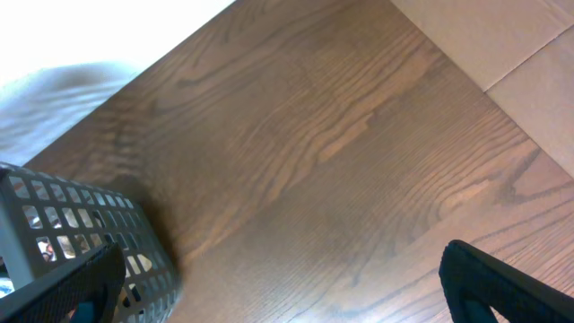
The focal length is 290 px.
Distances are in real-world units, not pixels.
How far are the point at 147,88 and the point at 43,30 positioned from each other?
0.179m

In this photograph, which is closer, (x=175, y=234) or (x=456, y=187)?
(x=456, y=187)

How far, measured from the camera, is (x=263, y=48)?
533 mm

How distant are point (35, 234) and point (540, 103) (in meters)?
0.663

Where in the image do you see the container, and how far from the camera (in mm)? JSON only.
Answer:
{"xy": [62, 228], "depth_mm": 300}

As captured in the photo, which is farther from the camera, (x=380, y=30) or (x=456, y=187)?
(x=380, y=30)

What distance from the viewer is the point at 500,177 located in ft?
1.444

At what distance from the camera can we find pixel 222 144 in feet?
1.685

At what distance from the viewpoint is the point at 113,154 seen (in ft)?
1.780

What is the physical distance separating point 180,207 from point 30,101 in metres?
0.295

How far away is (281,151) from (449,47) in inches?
13.03

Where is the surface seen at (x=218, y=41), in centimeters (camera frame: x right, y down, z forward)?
(-12.5, -22.4, 54.9)

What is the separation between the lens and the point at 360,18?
515 millimetres

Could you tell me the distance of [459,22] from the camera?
486 mm

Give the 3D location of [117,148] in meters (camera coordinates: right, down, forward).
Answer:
(-0.314, -0.022, 0.543)

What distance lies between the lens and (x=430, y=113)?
1.543 ft

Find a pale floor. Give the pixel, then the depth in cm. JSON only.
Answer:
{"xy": [502, 45], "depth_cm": 46.9}

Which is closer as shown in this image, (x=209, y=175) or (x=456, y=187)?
(x=456, y=187)

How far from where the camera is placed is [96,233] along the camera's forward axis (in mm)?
349
